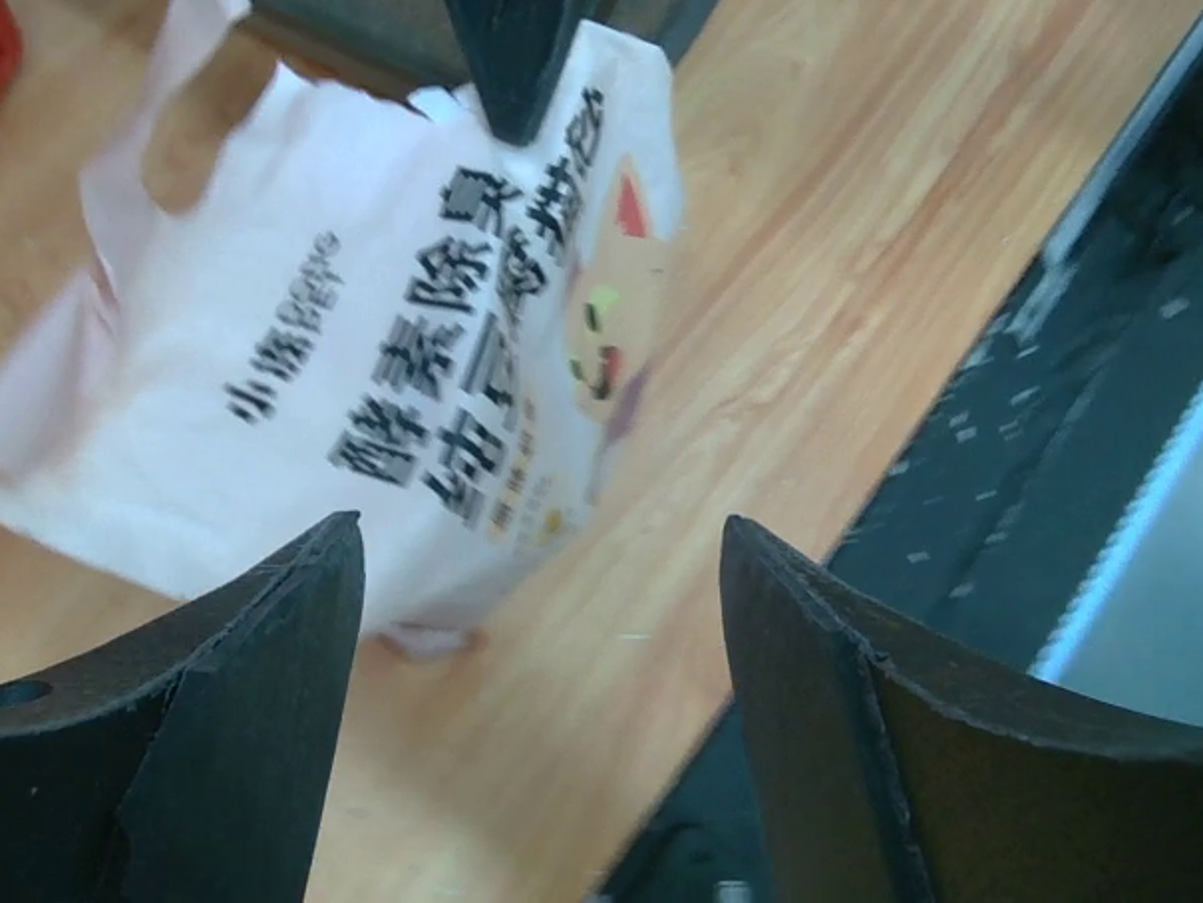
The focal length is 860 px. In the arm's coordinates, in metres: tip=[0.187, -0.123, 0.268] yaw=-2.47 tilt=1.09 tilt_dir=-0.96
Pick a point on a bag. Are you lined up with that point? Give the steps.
Bag: pixel (354, 341)
Spot straight below the gripper: (491, 563)
Error right in the picture: about -0.042 m
Error up in the picture: about 0.061 m
Picture right, in the arm's axes = (cos(yaw), sin(yaw)) = (cos(-2.47), sin(-2.47)) = (-0.783, -0.622)
Picture up, in the arm's axes = (-sin(yaw), cos(yaw)) = (0.622, -0.783)
Move = error right * picture right + error up * picture up = -0.042 * (-0.783, -0.622) + 0.061 * (0.622, -0.783) = (0.071, -0.022) m
New position = tip + move = (0.187, -0.123) + (0.071, -0.022) = (0.258, -0.145) m
Length of the move = sqrt(0.071^2 + (-0.022)^2) = 0.074 m
Lined up (within 0.02 m)? 0.074 >= 0.02, so no
